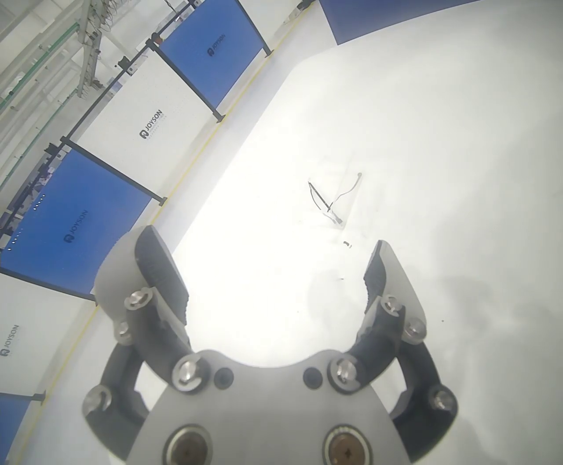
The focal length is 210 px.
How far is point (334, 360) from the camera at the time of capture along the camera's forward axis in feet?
0.202

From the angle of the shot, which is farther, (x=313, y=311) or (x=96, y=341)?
(x=96, y=341)

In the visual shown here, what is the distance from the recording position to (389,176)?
266mm

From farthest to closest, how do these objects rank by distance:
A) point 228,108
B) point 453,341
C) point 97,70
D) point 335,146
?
point 97,70 > point 228,108 > point 335,146 > point 453,341

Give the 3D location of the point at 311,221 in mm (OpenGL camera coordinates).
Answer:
(55, 16, -306)

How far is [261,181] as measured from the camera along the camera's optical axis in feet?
1.409

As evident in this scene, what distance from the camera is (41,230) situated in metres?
2.032

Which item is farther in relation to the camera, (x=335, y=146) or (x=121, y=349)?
(x=335, y=146)

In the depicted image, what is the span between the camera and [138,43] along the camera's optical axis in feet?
12.169

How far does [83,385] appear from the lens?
190.7 centimetres

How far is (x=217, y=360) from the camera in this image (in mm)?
63

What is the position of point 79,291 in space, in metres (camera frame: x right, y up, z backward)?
(-2.358, -0.715, -2.436)

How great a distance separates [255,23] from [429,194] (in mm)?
4177

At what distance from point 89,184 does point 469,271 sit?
10.057ft

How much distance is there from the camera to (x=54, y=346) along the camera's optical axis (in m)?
2.371

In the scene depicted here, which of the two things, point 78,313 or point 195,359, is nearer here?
point 195,359

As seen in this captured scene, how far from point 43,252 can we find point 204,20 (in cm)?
339.6

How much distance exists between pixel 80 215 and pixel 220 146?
1.759 m

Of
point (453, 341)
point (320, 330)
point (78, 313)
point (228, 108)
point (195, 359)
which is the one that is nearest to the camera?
point (195, 359)

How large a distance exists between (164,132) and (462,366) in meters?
3.257

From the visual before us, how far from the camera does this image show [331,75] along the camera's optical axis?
1.534ft

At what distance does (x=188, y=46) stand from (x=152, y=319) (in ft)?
11.769

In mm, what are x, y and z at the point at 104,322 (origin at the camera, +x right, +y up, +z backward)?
(-1887, -997, -2245)
